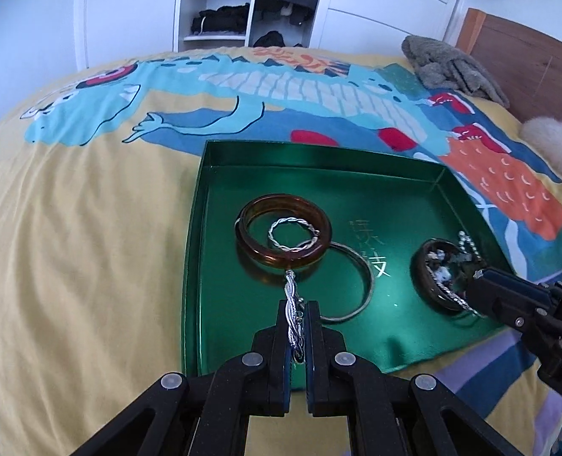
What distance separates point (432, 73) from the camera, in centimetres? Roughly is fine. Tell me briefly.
In camera coordinates, point (432, 73) has a depth of 54 cm.
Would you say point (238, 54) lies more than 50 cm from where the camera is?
yes
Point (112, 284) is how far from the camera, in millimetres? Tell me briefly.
Measured from the camera, point (112, 284) is 164 mm away.
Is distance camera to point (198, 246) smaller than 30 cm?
yes
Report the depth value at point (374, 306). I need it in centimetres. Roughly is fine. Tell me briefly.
Along the camera's viewing axis, point (374, 306) is 18 cm out.
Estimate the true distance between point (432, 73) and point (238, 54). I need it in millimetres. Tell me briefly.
Point (432, 73) and point (238, 54) are 560 mm apart.
